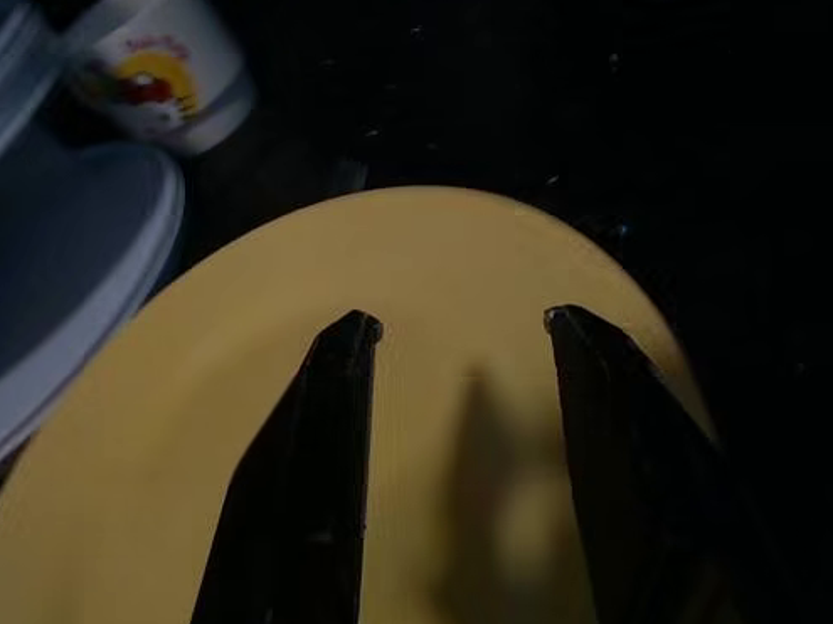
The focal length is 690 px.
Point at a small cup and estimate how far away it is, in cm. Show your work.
Pixel: (155, 58)
Edges: (98, 108), (224, 28)
Size in the image = √((224 - 98)² + (108 - 28)²) = 149 px
Actual size ≈ 7.9 cm
Distance from the camera = focal length · actual size / size in the image = 690 · 7.9 / 149 = 36.6 cm
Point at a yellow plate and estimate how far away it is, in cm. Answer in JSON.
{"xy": [91, 552], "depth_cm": 20.1}
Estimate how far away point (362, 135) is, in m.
0.330
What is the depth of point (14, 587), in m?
0.198
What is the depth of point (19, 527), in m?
0.212
